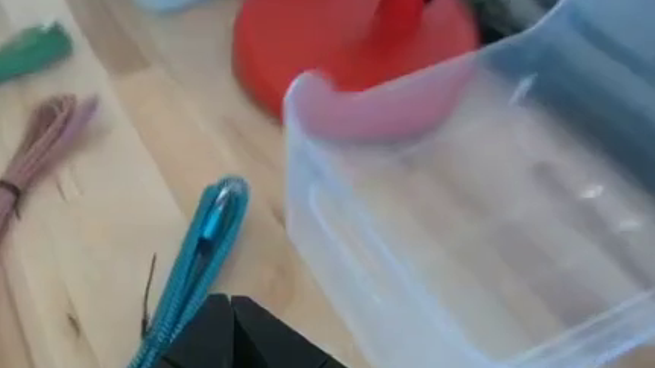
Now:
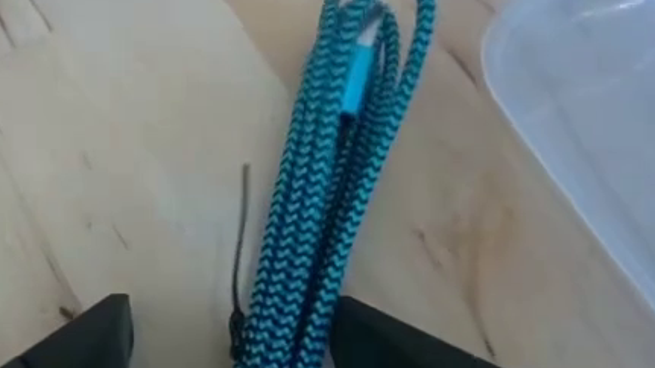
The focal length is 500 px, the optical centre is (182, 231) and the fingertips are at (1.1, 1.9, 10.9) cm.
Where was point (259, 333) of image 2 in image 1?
[151, 326]
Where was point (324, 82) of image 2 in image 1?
[197, 224]
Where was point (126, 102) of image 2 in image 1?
[110, 227]
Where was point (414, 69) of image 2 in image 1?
[239, 219]
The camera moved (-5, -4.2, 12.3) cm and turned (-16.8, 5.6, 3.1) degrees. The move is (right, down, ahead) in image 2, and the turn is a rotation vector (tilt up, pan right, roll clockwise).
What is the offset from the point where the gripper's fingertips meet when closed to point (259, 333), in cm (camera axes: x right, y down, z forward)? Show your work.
Same point in image 1: (151, 326)
Lens distortion: small
Corrected for the turn = (151, 326) rotated by (16.8, -5.6, -3.1) degrees = (103, 181)
Shift in x = 103 - 259 = -156 px
Pixels from centre = 103 - 182 = -79 px
Depth = (focal length * move right - pixels from centre * move ahead) / shift = (500 * (-5) - (-79) * 12.3) / (-156) = (-2500 - (-971.7)) / (-156) = -1528.3 / (-156) = 9.8 cm
Right of the camera = (x - centre x) * depth / focal length = (259 - 182) * 9.8 / 500 = 1.5 cm
Down from the camera = (y - centre y) * depth / focal length = (333 - 231) * 9.8 / 500 = 2.0 cm
From the fingertips = (right, down, depth) - fingertips = (1.5, 2.0, 9.8) - (1.1, 1.9, 10.9) = (0.4, 0.1, -1.1) cm
Between the fingers? yes
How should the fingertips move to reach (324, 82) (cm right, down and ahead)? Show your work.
Same point in image 1: (197, 224)
Lens distortion: small
Corrected for the turn = (197, 224) rotated by (16.8, -5.6, -3.1) degrees = (143, 73)
Shift in x = 143 - 324 = -181 px
Pixels from centre = 143 - 182 = -39 px
Depth = (focal length * move right - pixels from centre * move ahead) / shift = (500 * (-5) - (-39) * 12.3) / (-181) = (-2500 - (-479.7)) / (-181) = -2020.3 / (-181) = 11.2 cm
Right of the camera = (x - centre x) * depth / focal length = (324 - 182) * 11.2 / 500 = 3.2 cm
Down from the camera = (y - centre y) * depth / focal length = (82 - 231) * 11.2 / 500 = -3.3 cm
From the fingertips = (right, down, depth) - fingertips = (3.2, -3.3, 11.2) - (1.1, 1.9, 10.9) = (2.1, -5.2, 0.3) cm
Between the fingers? no
